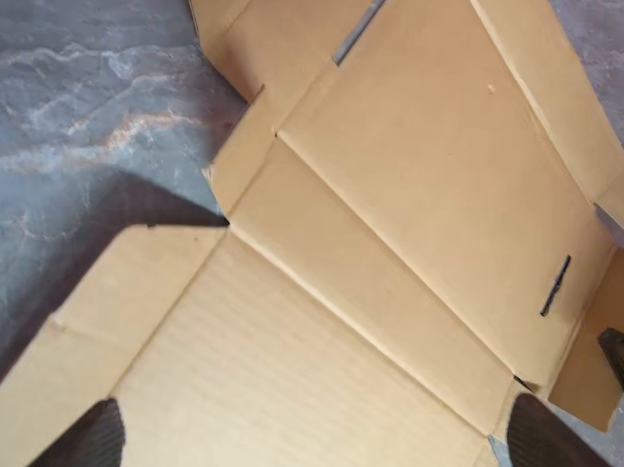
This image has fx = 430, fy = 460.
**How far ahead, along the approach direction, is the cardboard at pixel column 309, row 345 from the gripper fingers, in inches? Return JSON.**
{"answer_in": 4.6}

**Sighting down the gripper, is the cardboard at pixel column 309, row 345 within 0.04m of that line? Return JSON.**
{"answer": false}

